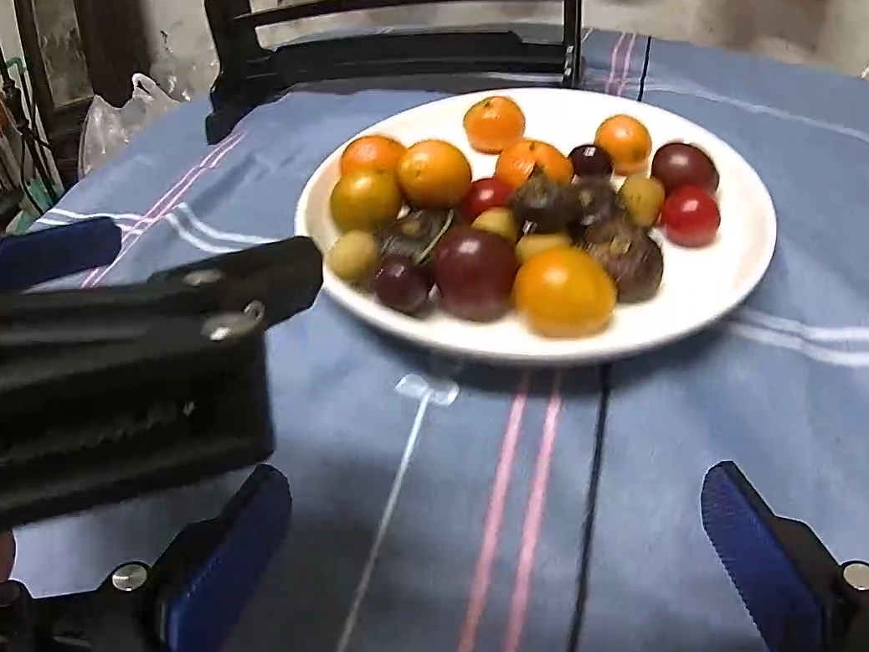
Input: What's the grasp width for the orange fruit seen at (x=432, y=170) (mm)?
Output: Approximately 36 mm
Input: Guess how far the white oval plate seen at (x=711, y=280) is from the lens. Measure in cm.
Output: Approximately 23 cm
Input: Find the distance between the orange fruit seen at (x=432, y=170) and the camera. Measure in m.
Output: Approximately 0.23 m
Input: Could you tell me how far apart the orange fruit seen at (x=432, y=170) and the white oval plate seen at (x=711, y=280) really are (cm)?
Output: Approximately 14 cm
